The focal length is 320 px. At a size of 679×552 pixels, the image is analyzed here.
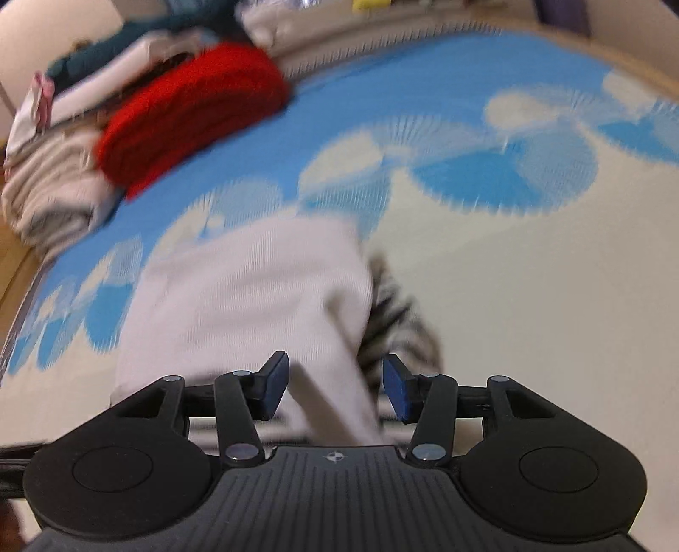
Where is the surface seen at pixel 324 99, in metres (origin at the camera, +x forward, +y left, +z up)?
(0.595, 0.033, 0.403)

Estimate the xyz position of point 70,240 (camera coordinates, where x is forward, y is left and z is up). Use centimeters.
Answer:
(71.9, 84.0, 15.1)

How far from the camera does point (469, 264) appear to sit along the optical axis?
0.237m

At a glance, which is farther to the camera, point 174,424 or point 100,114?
point 100,114

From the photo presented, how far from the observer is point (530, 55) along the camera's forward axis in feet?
1.533

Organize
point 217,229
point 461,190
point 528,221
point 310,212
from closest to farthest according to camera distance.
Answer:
1. point 528,221
2. point 461,190
3. point 310,212
4. point 217,229

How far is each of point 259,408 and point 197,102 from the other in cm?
74.0

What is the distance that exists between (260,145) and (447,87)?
14.32 inches

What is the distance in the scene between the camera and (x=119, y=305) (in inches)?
15.91

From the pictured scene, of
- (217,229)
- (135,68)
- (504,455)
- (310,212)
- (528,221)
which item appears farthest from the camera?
(135,68)

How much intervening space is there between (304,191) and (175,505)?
382 millimetres

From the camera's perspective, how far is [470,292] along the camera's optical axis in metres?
0.223

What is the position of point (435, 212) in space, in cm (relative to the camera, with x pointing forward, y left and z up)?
(28.3, -9.0, 7.1)

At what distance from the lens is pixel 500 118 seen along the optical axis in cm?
34.6

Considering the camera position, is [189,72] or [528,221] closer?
[528,221]

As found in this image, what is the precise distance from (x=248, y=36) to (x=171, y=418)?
1.036m

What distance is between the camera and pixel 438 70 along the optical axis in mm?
519

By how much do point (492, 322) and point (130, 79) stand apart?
37.05 inches

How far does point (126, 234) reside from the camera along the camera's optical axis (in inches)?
22.44

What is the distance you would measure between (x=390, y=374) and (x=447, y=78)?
0.595 m

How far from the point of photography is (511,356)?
0.183 meters

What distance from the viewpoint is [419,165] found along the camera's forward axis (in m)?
0.337

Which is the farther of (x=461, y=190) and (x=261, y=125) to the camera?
(x=261, y=125)
